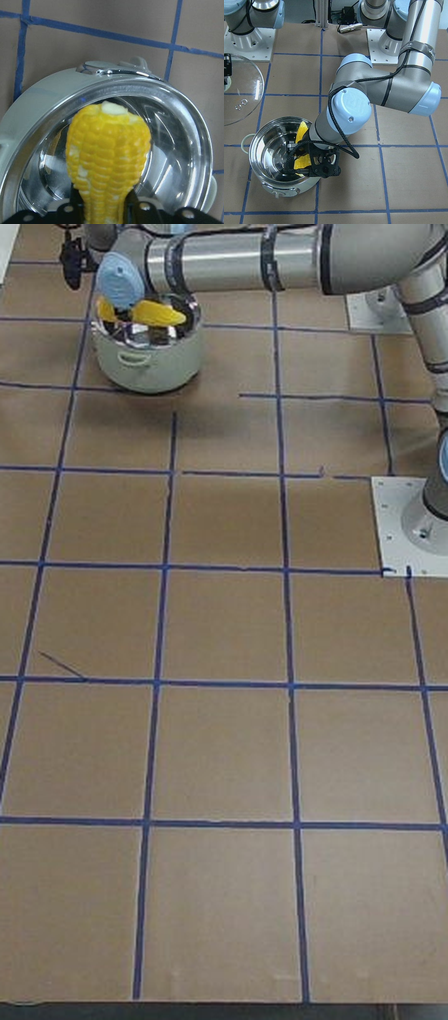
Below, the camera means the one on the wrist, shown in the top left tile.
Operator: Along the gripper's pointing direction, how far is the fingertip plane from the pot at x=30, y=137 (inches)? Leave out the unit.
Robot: 0.8
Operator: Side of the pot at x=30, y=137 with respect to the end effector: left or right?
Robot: left
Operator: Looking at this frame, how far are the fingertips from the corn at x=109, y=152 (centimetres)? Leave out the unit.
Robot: 5.4
